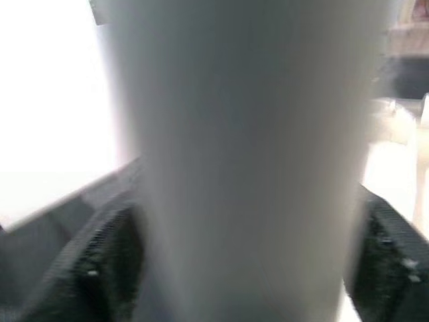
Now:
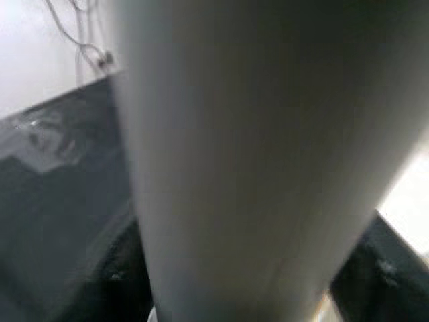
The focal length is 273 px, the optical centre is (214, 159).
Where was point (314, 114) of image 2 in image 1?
out of view
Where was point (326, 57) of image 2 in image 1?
out of view
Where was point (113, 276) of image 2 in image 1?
on the gripper
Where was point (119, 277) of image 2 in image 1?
on the gripper
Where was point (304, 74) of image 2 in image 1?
out of view
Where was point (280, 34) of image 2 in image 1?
out of view
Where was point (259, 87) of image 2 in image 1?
out of view
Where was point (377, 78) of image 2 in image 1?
out of view
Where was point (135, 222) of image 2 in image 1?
on the gripper
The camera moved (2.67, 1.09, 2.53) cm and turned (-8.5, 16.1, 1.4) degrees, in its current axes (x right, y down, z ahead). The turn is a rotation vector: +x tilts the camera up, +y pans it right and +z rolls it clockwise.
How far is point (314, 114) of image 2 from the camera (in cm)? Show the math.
In image 1: out of view, so can't triangulate
Estimated depth ≈ 4.3 cm
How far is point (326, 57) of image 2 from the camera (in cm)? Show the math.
In image 1: out of view, so can't triangulate
Estimated depth ≈ 3.9 cm
